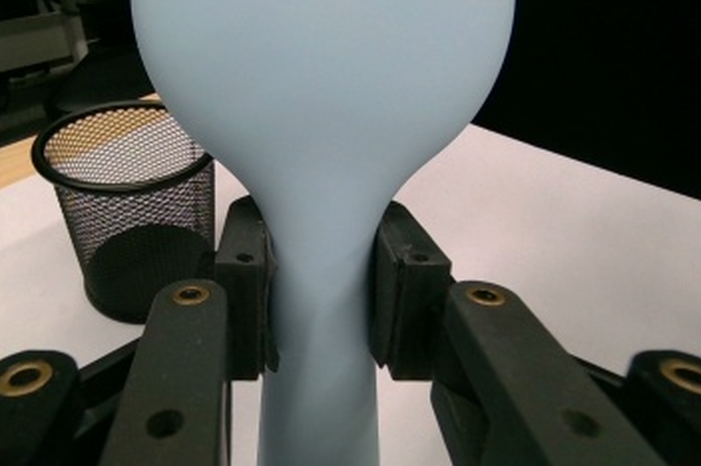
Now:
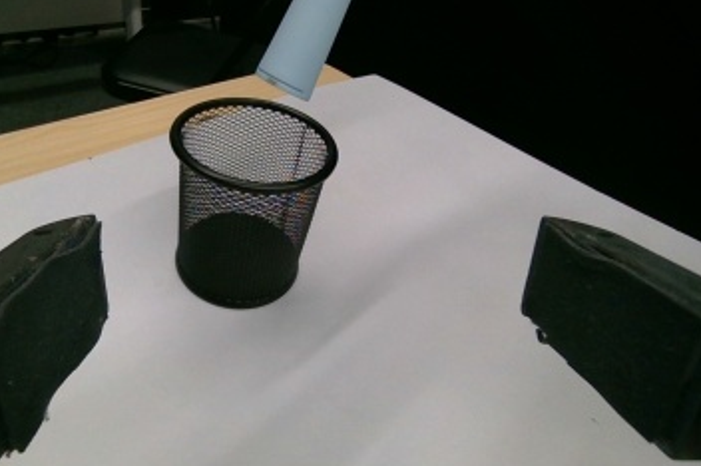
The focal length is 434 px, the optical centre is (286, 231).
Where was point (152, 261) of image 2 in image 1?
[58, 288]
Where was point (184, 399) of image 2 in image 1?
hidden
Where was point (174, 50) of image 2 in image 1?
[116, 75]
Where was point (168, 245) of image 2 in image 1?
[75, 271]
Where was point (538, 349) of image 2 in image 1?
hidden
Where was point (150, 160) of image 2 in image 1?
hidden
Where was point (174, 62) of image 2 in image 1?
[117, 87]
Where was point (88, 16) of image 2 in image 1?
[33, 55]
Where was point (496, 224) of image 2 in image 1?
[430, 195]
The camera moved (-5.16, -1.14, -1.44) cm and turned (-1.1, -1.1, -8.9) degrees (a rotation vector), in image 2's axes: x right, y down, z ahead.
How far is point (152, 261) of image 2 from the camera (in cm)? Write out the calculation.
Same point in image 1: (58, 288)
Lens distortion: small
With the camera's turn undone = (58, 288) rotated by (1.1, 1.1, 8.9) degrees = (64, 244)
Parallax in x = 64 - 152 = -88 px
Pixels from centre = 64 - 286 = -222 px
Depth = (focal length * move right - pixels from centre * move ahead) / parallax = (434 * (-5.16) - (-222) * (-1.44)) / (-88) = (-2239.44 - 319.68) / (-88) = -2559.12 / (-88) = 29.1 cm
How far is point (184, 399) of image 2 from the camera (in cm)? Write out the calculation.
Same point in image 1: hidden, so can't triangulate
Depth by eye: about 22.4 cm
